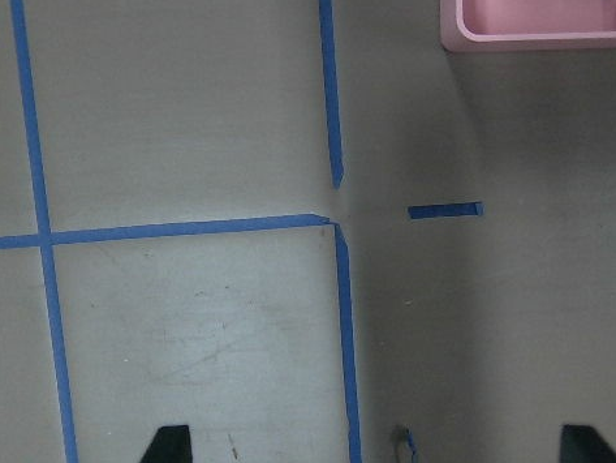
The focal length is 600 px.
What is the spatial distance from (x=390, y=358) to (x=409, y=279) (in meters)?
0.07

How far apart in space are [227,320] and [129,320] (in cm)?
8.1

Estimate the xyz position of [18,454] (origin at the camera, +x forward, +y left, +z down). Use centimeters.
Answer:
(52.8, 24.6, 18.9)

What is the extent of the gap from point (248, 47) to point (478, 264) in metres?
0.25

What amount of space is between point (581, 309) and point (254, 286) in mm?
271

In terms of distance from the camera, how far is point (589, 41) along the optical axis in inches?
15.45

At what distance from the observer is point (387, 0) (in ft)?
1.53

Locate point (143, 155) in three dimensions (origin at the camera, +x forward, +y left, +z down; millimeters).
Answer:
(490, 132, -61)

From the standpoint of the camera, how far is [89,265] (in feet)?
1.65

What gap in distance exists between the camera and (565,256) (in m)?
0.49

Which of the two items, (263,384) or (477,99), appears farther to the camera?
(263,384)

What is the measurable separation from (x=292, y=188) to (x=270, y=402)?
0.18m

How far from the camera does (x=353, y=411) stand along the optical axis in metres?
0.51

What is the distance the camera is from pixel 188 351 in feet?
1.68

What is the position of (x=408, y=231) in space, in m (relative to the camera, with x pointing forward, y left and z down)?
(0.490, -0.082, 0.000)

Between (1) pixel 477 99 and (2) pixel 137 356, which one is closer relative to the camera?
(1) pixel 477 99

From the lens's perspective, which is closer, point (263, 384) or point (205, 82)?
point (205, 82)

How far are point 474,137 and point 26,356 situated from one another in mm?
411

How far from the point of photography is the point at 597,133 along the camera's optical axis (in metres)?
0.47

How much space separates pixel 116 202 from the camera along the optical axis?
0.50 metres

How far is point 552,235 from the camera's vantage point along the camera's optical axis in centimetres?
48.6
